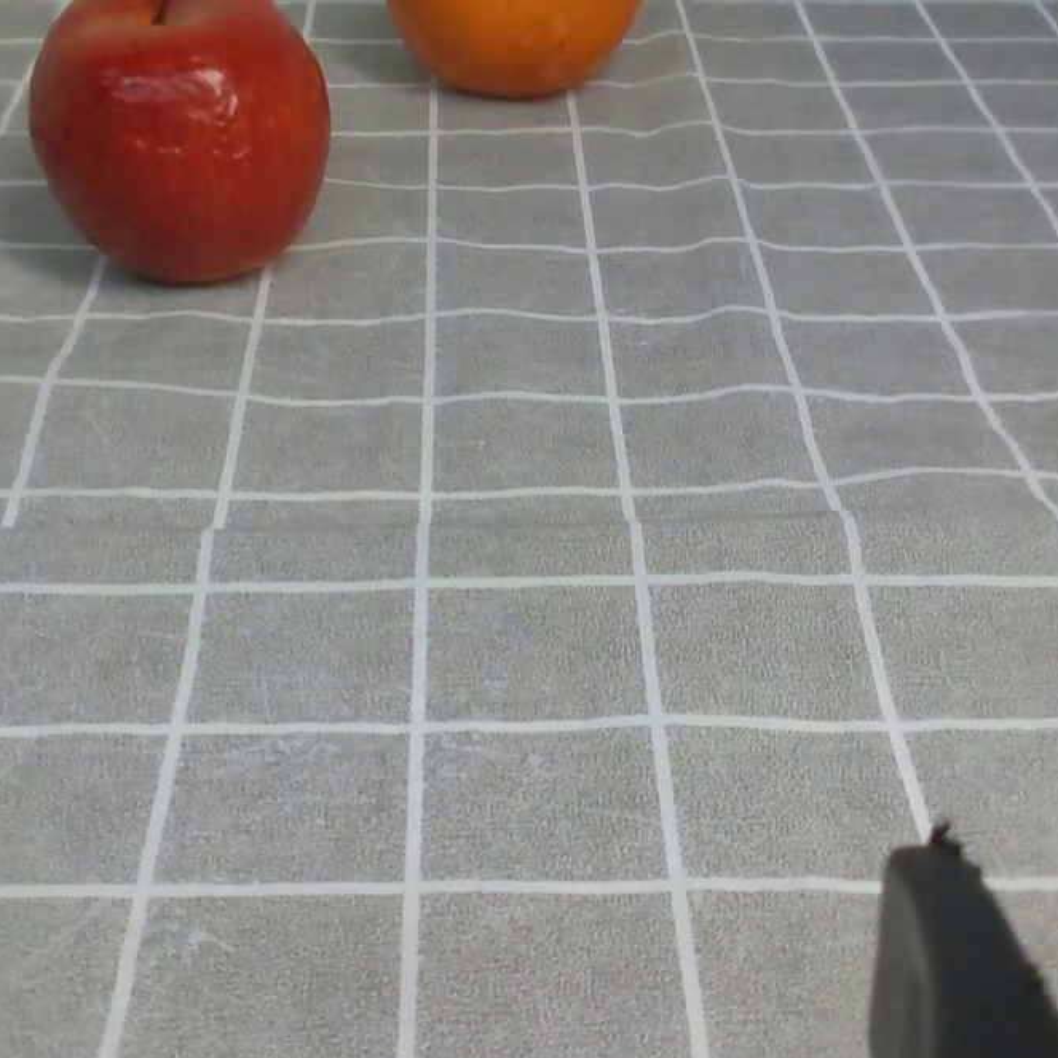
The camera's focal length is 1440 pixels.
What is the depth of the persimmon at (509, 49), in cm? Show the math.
Physical size ≈ 7.1 cm
Edge pixels: (407, 49), (616, 49)
Apparent size = 616 − 407 = 209 px
Depth = focal length × physical size / apparent size = 1440 × 7.1 / 209 = 48.9 cm
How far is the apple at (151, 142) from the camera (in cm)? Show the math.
Physical size ≈ 7.9 cm
Edge pixels: (31, 142), (329, 142)
Apparent size = 329 − 31 = 298 px
Depth = focal length × physical size / apparent size = 1440 × 7.9 / 298 = 38.2 cm
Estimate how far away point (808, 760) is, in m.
0.282
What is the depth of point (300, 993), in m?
0.244
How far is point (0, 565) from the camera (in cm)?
32.3
